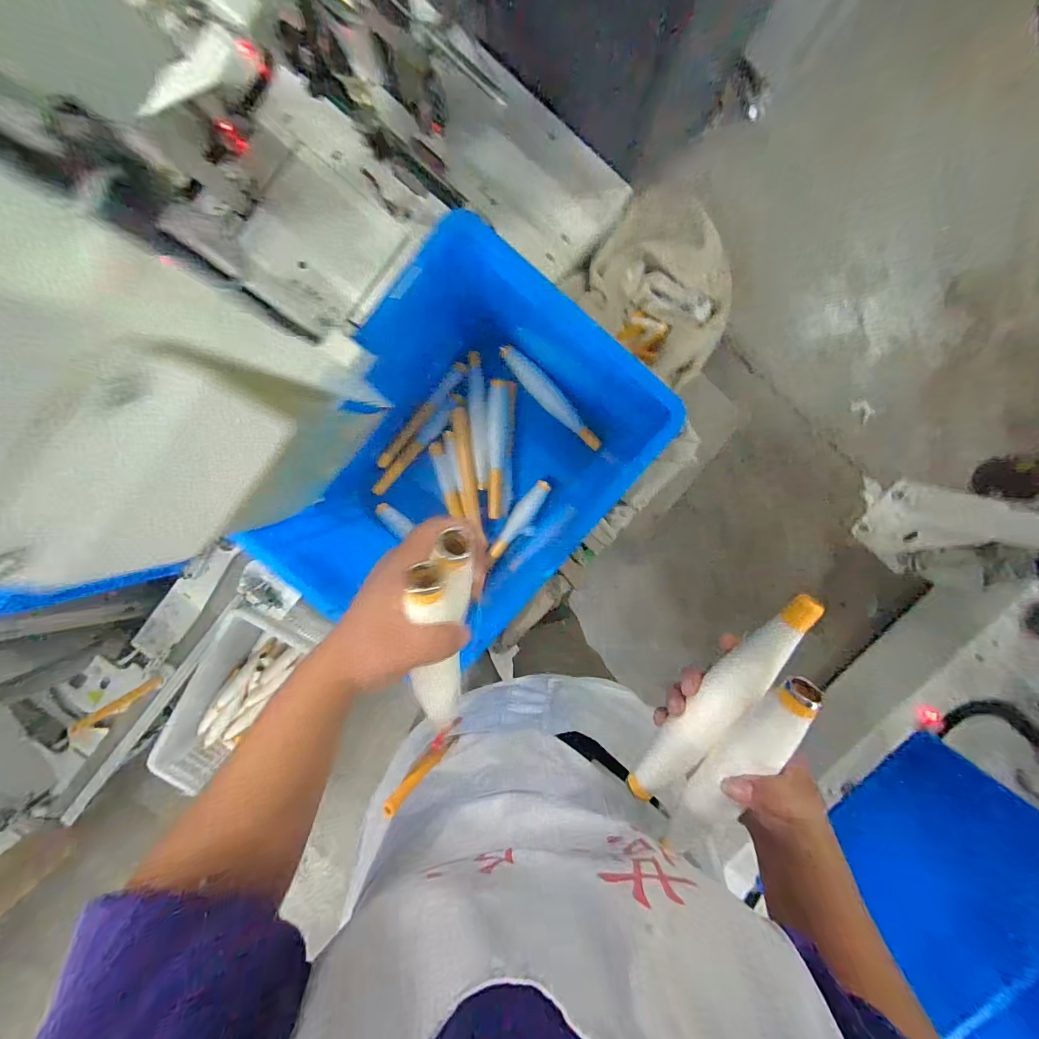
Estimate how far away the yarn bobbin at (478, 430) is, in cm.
66.6
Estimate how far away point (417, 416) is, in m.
0.672
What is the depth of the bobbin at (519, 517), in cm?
70.0
